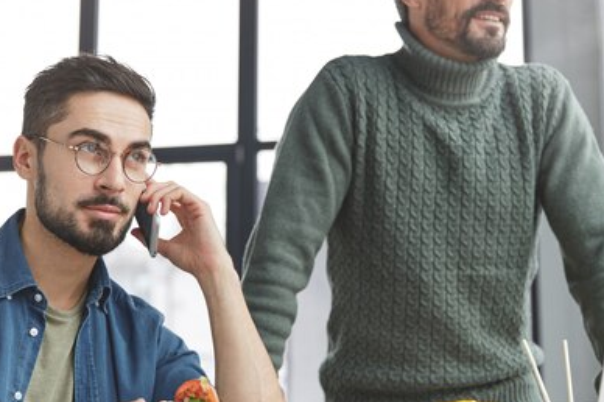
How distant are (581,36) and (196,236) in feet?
7.28

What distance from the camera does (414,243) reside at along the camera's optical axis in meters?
1.78

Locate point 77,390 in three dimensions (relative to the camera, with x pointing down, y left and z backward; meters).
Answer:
(0.28, 0.33, -1.55)

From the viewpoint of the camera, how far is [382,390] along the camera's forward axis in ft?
5.77

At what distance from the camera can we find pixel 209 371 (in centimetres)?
377

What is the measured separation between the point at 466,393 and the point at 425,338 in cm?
11

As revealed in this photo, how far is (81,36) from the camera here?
4012 millimetres

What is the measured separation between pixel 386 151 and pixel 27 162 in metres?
0.60

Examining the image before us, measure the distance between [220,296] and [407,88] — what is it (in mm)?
510

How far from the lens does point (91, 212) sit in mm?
1617

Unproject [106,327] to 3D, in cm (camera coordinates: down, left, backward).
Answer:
(19, 30, -164)

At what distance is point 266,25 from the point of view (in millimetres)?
3929

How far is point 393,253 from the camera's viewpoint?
1.79m

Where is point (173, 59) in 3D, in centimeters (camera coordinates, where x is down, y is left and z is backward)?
(-53, 48, -399)

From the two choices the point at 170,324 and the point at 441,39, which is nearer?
the point at 441,39

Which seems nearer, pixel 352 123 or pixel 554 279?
pixel 352 123

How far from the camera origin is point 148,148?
1.68 meters

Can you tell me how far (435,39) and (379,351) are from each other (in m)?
0.54

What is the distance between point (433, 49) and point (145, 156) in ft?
1.76

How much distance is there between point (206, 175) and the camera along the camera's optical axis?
3.86 m
